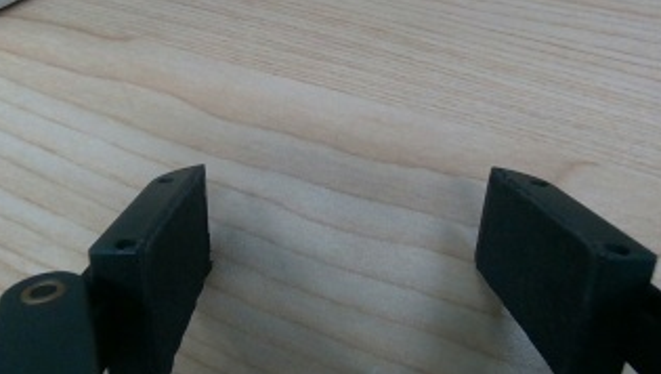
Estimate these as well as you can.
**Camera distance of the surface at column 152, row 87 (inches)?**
~5 in

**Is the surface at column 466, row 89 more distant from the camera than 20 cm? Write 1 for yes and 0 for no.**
0

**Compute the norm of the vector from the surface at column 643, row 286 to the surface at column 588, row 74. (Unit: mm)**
~95 mm

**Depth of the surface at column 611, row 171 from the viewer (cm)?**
~13 cm

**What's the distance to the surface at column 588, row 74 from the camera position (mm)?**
~142 mm

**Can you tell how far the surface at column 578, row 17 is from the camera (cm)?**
~15 cm

